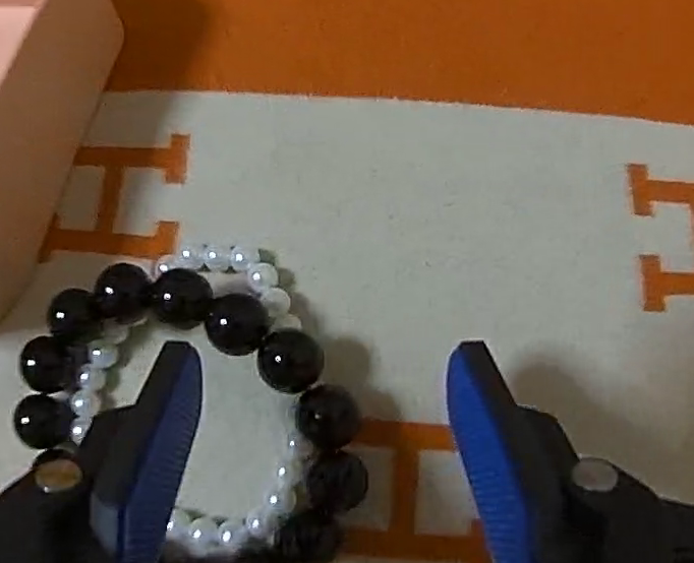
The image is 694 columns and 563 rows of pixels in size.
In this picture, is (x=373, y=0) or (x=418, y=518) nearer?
(x=418, y=518)

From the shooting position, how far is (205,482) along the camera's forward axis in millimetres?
150

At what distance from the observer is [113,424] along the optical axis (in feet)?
0.299

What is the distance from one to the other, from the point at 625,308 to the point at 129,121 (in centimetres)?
15.5

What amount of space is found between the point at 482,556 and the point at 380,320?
0.066 meters

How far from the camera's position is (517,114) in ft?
0.572

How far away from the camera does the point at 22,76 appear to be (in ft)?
0.463

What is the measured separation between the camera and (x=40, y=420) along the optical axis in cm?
14.6

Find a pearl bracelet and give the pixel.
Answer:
(221, 532)

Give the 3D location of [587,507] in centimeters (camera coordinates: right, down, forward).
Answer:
(3.0, 2.9, 7.1)

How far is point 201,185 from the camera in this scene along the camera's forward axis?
0.568ft

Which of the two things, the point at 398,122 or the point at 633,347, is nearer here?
the point at 633,347

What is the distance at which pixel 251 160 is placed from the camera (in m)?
0.175

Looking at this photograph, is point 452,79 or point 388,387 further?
point 452,79

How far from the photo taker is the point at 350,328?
160 mm

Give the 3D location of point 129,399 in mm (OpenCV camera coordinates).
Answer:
(-57, 33, 157)

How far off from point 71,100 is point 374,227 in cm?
9.8

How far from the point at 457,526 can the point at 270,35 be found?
155 millimetres
